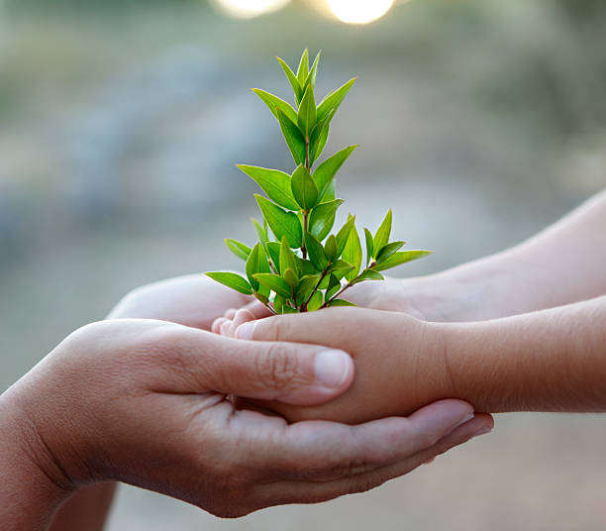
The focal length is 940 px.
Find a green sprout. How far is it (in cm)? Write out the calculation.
Location: (307, 214)
Edge pixels: (305, 50), (309, 309)
Size in pixels = sqrt((309 - 305)^2 + (309 - 50)^2) = 259 px
True size: about 10.5 cm
Distance = focal length * true size / size in pixels = 940 * 10.5 / 259 = 38.1 cm
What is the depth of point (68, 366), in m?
0.379
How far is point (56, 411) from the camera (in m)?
0.377
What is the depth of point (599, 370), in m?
0.355
